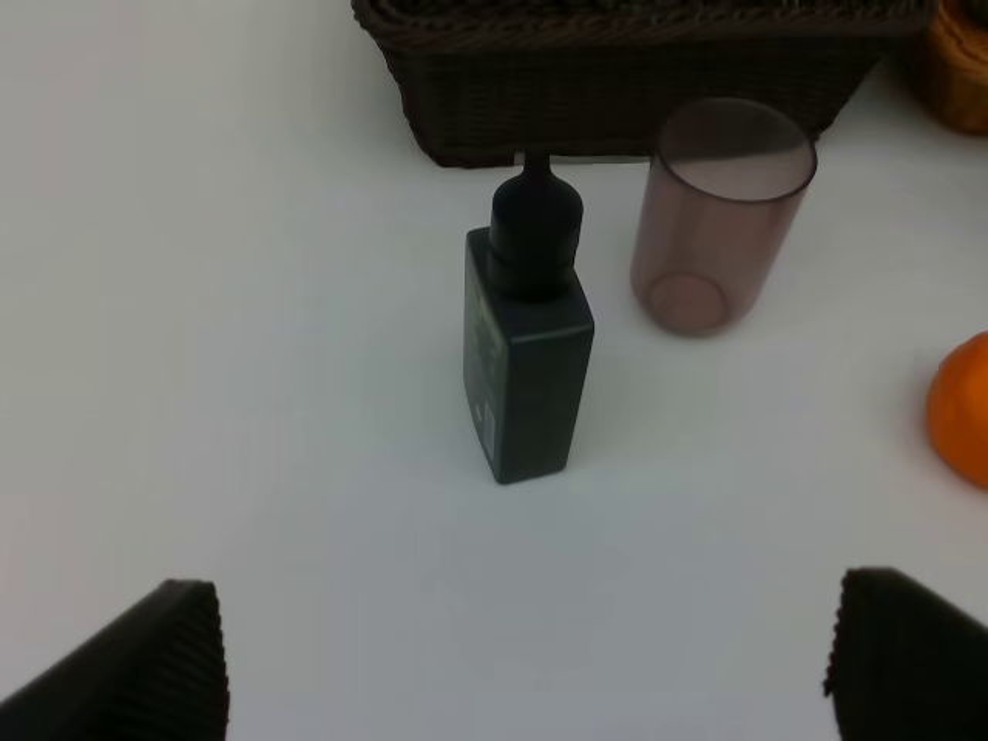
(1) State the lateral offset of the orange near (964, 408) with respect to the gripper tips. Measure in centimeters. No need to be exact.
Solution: Roughly 19cm to the right for the orange near (964, 408).
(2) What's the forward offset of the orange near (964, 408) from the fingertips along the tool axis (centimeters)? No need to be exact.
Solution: 26cm along the approach axis.
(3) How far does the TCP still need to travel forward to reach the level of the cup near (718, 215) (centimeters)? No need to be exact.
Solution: Looks like 28cm.
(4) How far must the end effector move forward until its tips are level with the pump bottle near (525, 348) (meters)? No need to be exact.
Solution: Around 0.21m to go.
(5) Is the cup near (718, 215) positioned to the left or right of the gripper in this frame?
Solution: Going by the photo, right.
